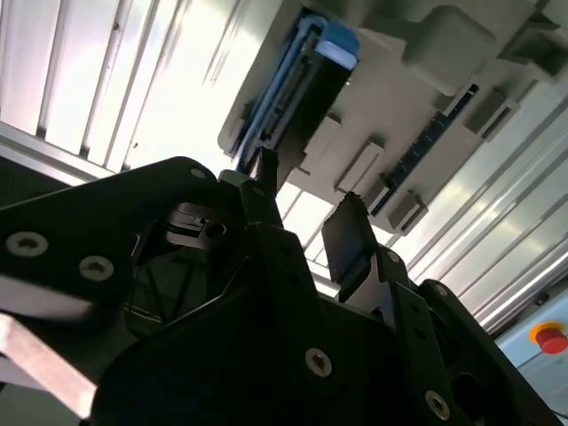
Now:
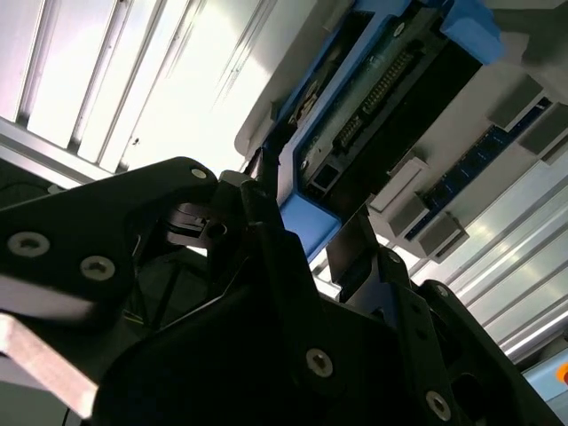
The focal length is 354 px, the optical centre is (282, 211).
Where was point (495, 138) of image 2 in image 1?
[439, 122]
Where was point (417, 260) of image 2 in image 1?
[390, 236]
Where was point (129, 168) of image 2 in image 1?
[130, 168]
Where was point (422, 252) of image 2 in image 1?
[389, 227]
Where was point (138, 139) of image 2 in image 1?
[137, 143]
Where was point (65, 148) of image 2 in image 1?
[77, 154]
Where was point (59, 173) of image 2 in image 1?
[73, 176]
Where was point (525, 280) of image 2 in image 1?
[492, 250]
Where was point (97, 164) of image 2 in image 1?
[104, 166]
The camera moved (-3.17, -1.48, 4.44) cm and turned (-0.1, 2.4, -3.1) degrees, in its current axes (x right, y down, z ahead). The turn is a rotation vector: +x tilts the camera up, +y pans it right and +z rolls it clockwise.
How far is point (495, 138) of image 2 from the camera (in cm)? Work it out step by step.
Match in image 1: (439, 122)
Lens distortion: small
With the camera's turn undone = (439, 122) rotated by (0.1, -2.4, 3.1) degrees = (426, 131)
Shift in x = 426 − 495 = -69 px
Pixels from centre = 426 − 282 = 144 px
Depth = (focal length × move right − pixels from centre × move ahead) ÷ shift = (354 × (-3.17) − 144 × 4.44) ÷ (-69) = (-1122.18 − 639.36) ÷ (-69) = -1761.54 ÷ (-69) = 25.5 cm
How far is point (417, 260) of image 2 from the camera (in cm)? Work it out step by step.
Match in image 1: (390, 236)
Lens distortion: small
With the camera's turn undone = (390, 236) rotated by (0.1, -2.4, 3.1) degrees = (373, 240)
Shift in x = 373 − 417 = -44 px
Pixels from centre = 373 − 282 = 91 px
Depth = (focal length × move right − pixels from centre × move ahead) ÷ shift = (354 × (-3.17) − 91 × 4.44) ÷ (-44) = (-1122.18 − 404.04) ÷ (-44) = -1526.22 ÷ (-44) = 34.7 cm
